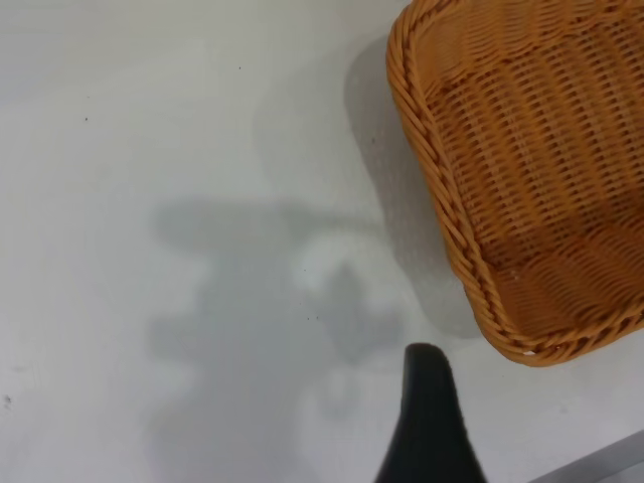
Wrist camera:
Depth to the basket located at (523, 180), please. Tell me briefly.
The basket located at (523, 180) sits 39.2 cm from the camera.
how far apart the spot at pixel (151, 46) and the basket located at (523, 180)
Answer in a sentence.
The segment joining the spot at pixel (151, 46) and the basket located at (523, 180) has a length of 24.6 cm.
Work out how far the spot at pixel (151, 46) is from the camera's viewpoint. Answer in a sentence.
The distance from the camera to the spot at pixel (151, 46) is 38.1 cm.
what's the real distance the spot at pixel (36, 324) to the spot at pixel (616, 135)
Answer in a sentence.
The actual distance between the spot at pixel (36, 324) and the spot at pixel (616, 135) is close to 37.9 cm.
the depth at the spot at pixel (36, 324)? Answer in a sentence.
From the viewpoint of this photo, the spot at pixel (36, 324) is 37.6 cm away.
